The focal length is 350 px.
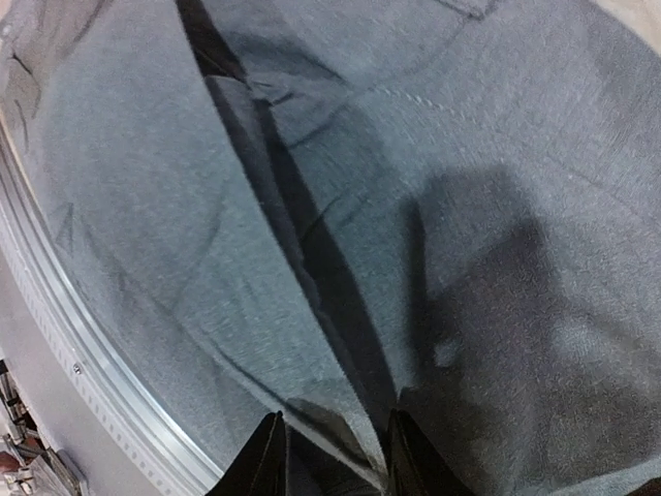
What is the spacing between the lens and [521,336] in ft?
0.300

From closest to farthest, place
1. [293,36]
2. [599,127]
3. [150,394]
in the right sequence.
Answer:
[599,127] → [293,36] → [150,394]

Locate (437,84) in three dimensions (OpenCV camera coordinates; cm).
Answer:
(3.1, -4.7, 9.2)

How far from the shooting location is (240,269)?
108mm

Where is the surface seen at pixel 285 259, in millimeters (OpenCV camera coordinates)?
(-14, 4, 103)

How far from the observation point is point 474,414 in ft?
0.333

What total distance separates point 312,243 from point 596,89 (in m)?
0.103

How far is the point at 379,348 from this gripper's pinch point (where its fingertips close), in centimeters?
3.1

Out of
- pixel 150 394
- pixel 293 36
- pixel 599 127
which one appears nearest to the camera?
pixel 599 127

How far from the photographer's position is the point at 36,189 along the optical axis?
22.0 cm

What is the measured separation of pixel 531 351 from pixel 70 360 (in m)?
0.348

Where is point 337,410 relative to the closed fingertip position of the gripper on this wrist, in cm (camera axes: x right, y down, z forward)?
(0.0, 0.0, 1.3)

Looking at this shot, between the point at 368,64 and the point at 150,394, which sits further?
the point at 150,394

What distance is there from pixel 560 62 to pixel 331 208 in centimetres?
8.5

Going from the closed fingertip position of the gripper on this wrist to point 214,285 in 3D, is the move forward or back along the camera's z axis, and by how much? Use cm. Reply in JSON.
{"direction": "forward", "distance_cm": 1.9}

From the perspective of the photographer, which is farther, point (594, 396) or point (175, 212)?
point (175, 212)

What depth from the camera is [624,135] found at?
0.073m

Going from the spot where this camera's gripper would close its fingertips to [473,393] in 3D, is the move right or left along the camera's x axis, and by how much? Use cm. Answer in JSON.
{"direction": "right", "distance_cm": 4.4}

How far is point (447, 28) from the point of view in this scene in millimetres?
87

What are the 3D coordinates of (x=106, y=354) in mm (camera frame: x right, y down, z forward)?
(-164, 79, 213)

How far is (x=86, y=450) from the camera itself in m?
0.317

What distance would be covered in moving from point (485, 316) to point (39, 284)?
0.355 meters

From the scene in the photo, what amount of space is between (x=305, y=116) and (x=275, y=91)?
0.049 ft

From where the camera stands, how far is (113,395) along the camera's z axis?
22.5 cm

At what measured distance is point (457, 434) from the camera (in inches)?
4.15

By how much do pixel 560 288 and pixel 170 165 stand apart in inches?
5.07
